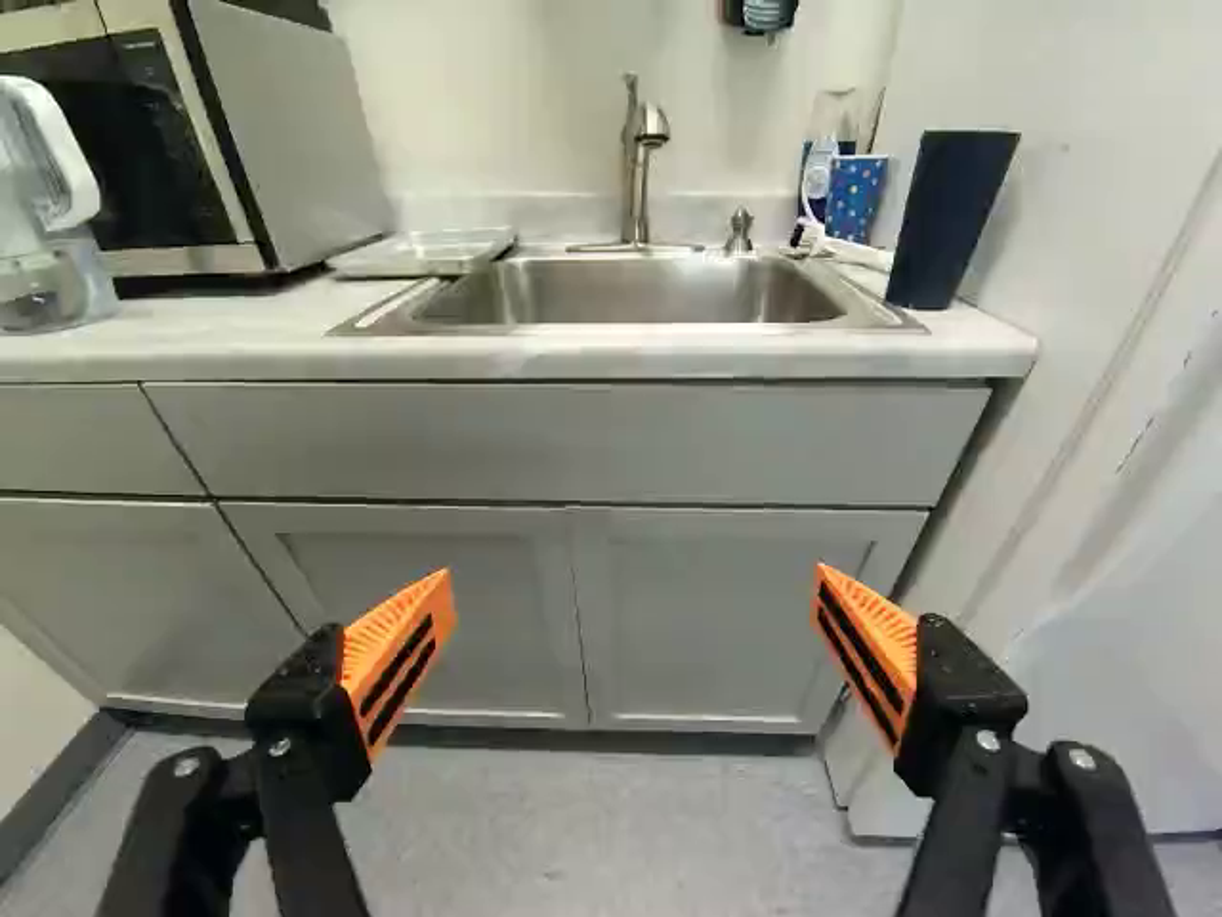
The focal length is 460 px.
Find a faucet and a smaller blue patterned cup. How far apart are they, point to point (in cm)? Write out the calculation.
Faucet: pixel (646, 128), depth ~ 59.2 cm
Smaller blue patterned cup: pixel (860, 176), depth ~ 72.1 cm
Offset across the image ~ 34.7 cm
Depth offset = 72.1 - 59.2 = 12.9 cm
Straight-line distance = sqrt(offset across the image**2 + depth offset**2) = sqrt(34.7**2 + 12.9**2) = 37.0 cm
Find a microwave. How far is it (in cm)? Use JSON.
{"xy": [214, 113], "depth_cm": 50.9}
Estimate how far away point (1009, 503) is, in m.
0.476
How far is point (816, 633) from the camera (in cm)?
69.9
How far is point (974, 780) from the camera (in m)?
0.096
